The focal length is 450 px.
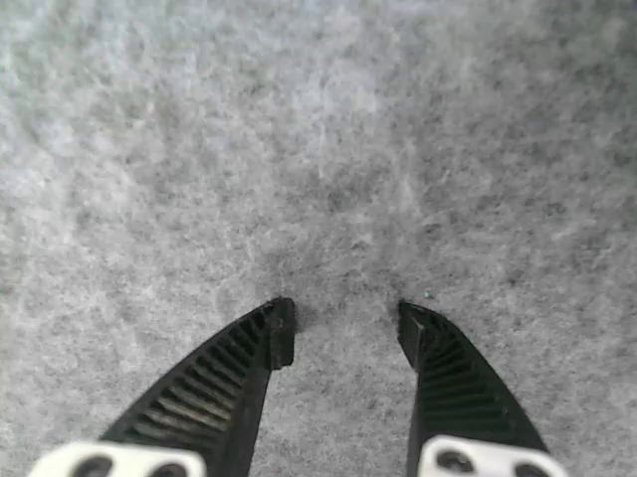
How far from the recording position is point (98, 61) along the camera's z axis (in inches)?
3.73

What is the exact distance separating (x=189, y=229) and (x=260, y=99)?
0.036 metres

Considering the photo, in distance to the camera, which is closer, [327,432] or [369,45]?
[369,45]

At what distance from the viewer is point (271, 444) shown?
0.139 m

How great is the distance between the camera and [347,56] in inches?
3.66

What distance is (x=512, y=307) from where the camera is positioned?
117mm

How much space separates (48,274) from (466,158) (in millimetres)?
108

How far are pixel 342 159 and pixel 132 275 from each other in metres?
0.062

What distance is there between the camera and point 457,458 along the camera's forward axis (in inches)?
2.95

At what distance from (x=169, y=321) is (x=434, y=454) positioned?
7.8 centimetres

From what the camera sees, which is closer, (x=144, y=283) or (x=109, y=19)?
(x=109, y=19)

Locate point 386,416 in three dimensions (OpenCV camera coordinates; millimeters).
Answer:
(17, 53, 133)

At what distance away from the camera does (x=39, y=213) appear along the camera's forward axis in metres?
0.109

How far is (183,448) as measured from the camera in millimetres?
73

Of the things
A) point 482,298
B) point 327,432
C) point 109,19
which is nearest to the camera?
point 109,19

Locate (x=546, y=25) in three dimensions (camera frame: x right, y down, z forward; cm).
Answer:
(4.4, -4.3, 9.0)

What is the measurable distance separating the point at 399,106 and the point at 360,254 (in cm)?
3.6

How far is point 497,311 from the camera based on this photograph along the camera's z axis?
0.118m

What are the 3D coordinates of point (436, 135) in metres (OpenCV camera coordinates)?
(0.024, -0.023, 0.099)

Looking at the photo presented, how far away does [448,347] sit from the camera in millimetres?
104

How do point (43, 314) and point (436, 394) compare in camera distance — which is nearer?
point (436, 394)

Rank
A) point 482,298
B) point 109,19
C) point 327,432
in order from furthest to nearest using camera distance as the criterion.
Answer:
point 327,432, point 482,298, point 109,19
